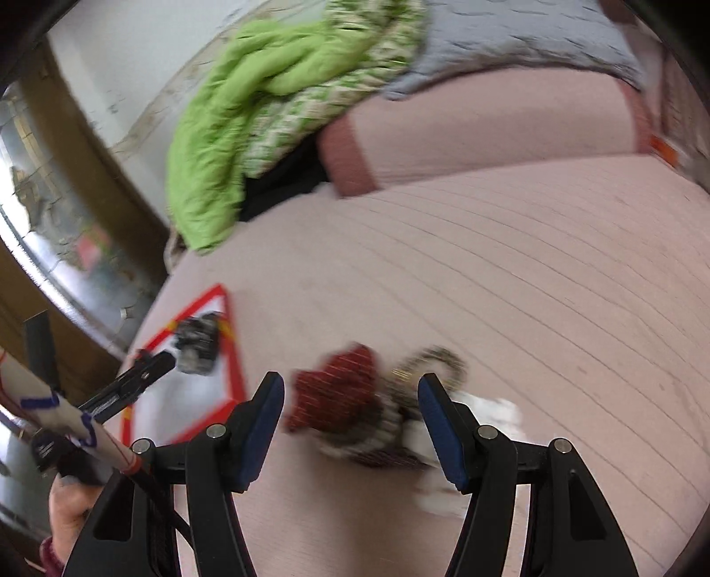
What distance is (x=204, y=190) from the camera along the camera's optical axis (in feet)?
1.772

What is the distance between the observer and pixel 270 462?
216 millimetres

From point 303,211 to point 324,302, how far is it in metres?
0.291

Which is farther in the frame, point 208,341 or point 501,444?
point 208,341

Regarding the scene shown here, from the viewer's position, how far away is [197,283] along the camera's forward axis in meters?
0.542

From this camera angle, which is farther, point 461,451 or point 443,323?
point 443,323

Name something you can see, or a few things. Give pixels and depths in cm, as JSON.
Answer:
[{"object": "pink ribbed bed cover", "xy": [510, 275], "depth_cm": 24.4}]

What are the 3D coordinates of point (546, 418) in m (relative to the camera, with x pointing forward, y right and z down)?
(0.150, 0.145, 0.083)

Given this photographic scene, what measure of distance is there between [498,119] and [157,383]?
749 millimetres

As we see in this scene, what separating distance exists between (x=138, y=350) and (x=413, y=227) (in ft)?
1.725

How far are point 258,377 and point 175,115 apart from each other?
1.016 metres

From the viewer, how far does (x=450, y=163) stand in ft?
1.438

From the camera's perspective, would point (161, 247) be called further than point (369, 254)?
Yes

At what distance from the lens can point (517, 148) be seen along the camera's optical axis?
1.229 ft

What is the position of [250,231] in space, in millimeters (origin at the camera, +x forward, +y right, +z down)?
(574, -228, -168)

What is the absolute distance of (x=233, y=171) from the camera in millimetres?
581

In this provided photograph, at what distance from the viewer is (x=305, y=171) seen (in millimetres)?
575

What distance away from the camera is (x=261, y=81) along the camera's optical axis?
1.399 ft
